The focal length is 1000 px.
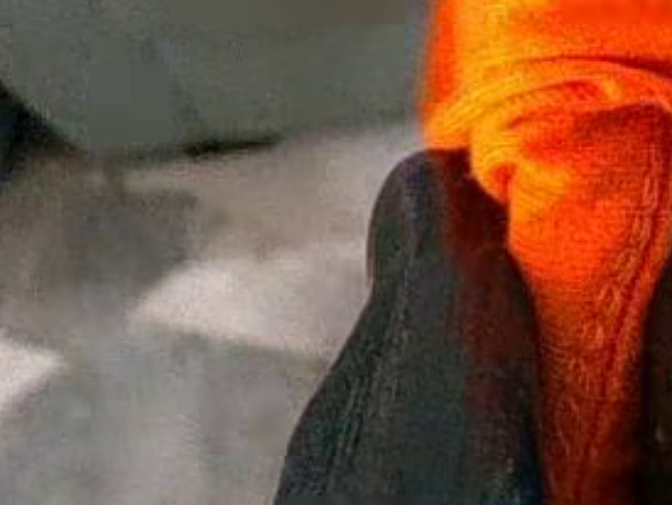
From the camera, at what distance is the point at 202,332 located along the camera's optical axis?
1103 mm

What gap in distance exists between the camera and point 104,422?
3.504 feet

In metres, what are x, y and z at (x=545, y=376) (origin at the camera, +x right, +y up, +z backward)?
(0.015, -0.009, -0.070)

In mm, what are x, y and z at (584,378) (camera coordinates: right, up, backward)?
(17, -9, -69)

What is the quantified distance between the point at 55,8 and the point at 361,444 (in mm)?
1051

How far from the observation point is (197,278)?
115.1 cm

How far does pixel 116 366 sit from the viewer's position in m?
1.105

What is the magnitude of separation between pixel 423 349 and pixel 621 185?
0.060 feet

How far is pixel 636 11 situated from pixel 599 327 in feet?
0.078

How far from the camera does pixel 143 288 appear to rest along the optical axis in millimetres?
1162

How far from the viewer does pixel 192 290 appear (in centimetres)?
114.0

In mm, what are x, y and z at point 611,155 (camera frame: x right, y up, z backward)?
(20, 7, -69)

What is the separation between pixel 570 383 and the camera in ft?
0.227

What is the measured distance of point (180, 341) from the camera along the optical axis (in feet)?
3.616

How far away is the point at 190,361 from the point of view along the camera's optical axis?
108.4 cm
